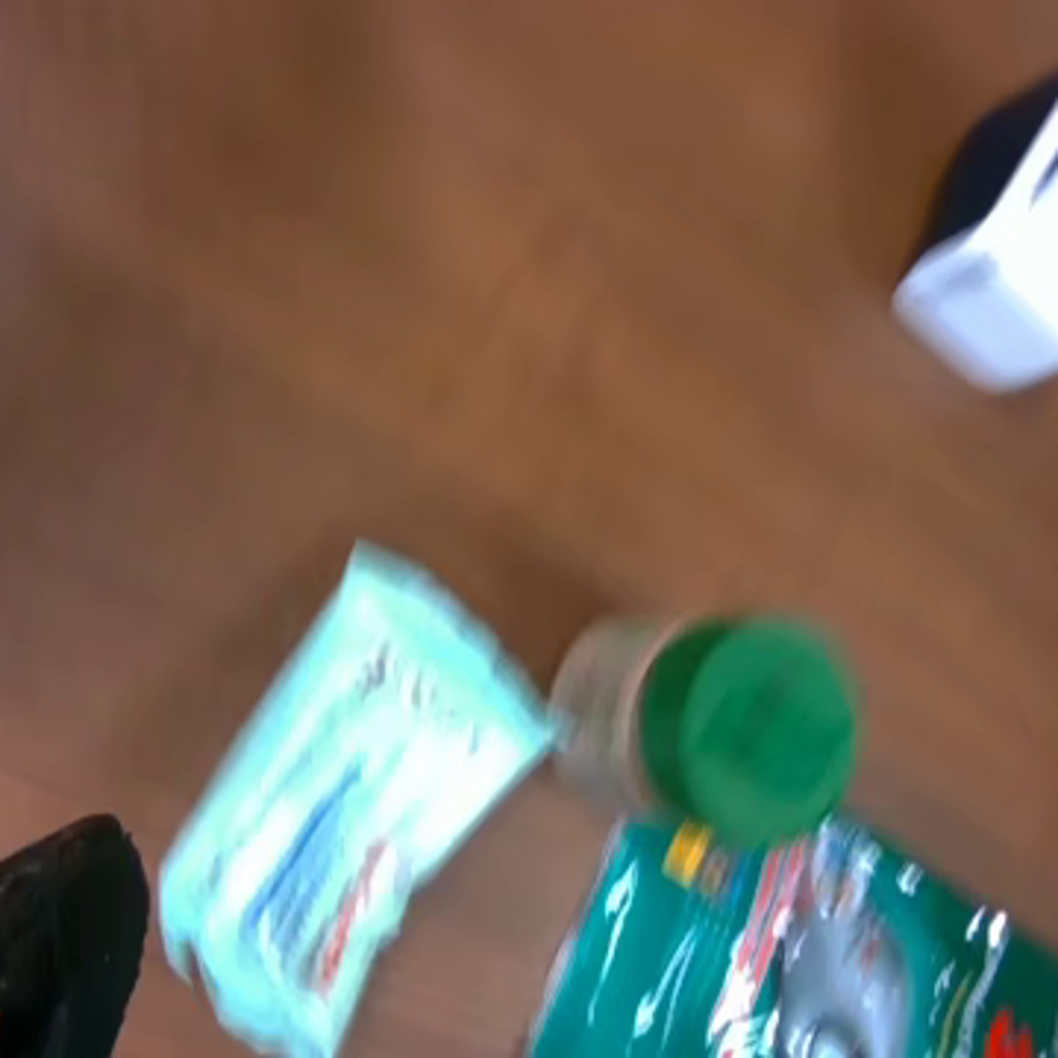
<question>Starting at the green-lidded jar in the picture, which direction, left or right, leads horizontally to the mint wipes packet at (x=398, y=733)?</question>
<answer>left</answer>
<question>If the camera pans right, will the green-lidded jar drift toward the middle of the frame?</question>
<answer>yes</answer>
